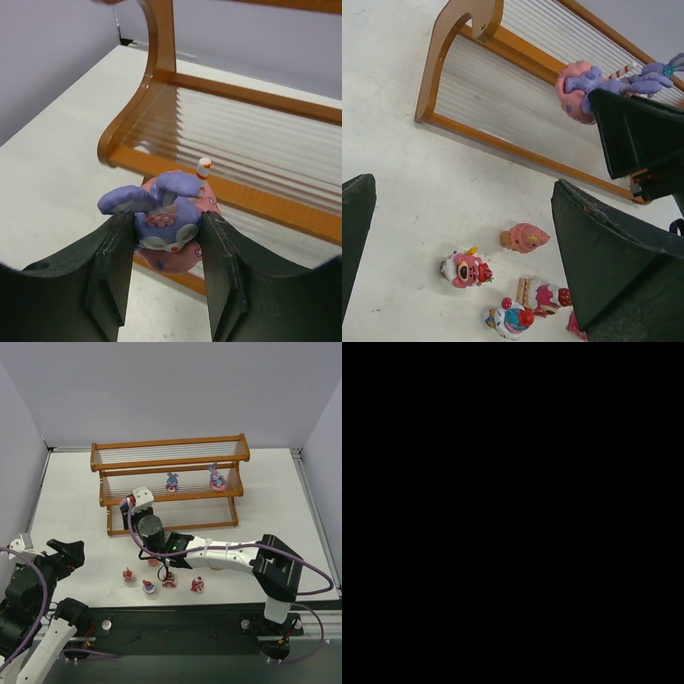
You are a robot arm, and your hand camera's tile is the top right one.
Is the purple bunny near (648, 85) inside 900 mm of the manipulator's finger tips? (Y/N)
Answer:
Y
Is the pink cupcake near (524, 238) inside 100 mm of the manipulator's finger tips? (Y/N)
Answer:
N
